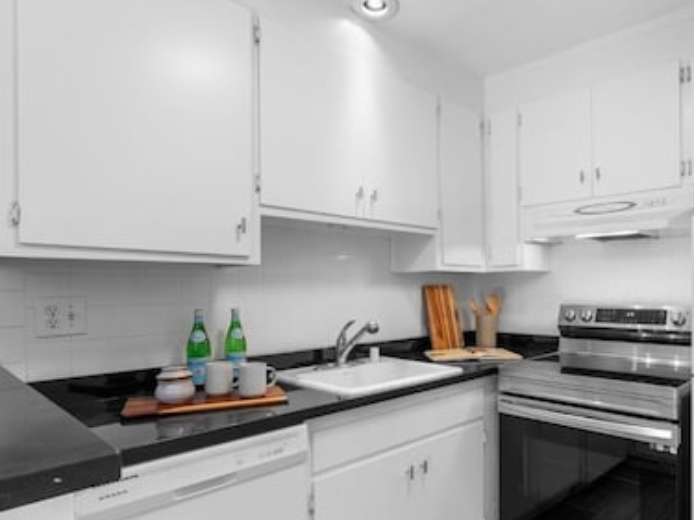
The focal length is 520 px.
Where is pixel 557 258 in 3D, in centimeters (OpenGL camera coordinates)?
(116, 1, -266)

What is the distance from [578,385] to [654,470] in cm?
39

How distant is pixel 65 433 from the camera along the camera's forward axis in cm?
76

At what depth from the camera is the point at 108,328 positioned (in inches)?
75.6

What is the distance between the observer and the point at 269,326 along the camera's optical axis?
2.27 metres

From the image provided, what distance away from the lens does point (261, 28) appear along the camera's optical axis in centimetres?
196

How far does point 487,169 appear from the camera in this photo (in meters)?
2.78

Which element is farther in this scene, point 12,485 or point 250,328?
point 250,328

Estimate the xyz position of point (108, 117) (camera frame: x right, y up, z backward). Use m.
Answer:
(-0.65, 0.40, -1.64)

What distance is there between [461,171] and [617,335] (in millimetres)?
1137

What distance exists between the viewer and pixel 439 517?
1978mm

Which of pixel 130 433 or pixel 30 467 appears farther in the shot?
pixel 130 433

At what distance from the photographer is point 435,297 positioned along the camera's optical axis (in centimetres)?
283

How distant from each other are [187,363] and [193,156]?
734 mm

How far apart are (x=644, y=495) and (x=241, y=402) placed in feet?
4.63

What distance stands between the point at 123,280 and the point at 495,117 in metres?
1.94

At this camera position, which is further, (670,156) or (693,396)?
(670,156)

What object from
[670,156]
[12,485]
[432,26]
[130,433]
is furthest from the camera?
[432,26]

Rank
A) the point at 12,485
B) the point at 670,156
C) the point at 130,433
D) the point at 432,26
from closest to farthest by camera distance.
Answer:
1. the point at 12,485
2. the point at 130,433
3. the point at 670,156
4. the point at 432,26

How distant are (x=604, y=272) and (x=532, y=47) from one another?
1176 mm

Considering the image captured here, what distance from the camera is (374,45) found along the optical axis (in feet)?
7.70

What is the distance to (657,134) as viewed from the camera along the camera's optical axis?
205 cm

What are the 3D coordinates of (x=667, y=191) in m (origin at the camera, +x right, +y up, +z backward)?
(1.36, 0.29, -2.00)
